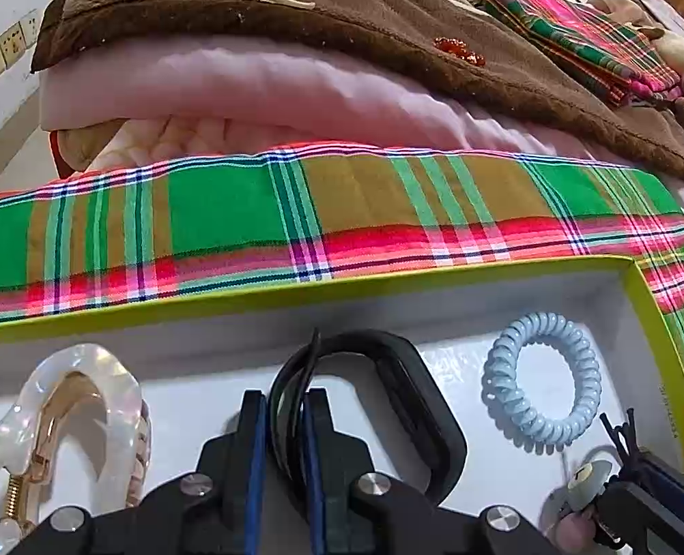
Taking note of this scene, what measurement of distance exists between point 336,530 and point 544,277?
119mm

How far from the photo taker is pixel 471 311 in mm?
148

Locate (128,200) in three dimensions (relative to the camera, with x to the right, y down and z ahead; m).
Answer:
(-0.088, -0.033, 0.158)

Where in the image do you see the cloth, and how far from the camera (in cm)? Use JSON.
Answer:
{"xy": [221, 214], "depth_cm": 16.1}

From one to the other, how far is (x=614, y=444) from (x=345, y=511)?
13.5 centimetres

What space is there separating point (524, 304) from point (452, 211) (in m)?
0.05

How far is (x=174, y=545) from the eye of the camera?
56 millimetres

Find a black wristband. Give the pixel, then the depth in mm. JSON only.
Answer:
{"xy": [413, 412], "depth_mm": 123}

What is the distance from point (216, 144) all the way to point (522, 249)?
0.23 m

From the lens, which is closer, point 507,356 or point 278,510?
point 278,510

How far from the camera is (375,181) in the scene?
7.20 inches

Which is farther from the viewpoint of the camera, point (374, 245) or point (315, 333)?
point (374, 245)

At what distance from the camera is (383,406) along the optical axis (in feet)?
0.44

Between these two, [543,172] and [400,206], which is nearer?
[400,206]

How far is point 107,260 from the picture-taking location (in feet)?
0.47

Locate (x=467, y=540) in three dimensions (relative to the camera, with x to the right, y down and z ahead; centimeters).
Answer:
(2.6, 4.9, 6.6)

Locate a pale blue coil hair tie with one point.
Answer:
(541, 377)

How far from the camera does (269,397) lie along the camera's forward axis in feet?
0.38

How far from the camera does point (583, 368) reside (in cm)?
15.0

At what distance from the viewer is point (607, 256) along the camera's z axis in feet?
0.48
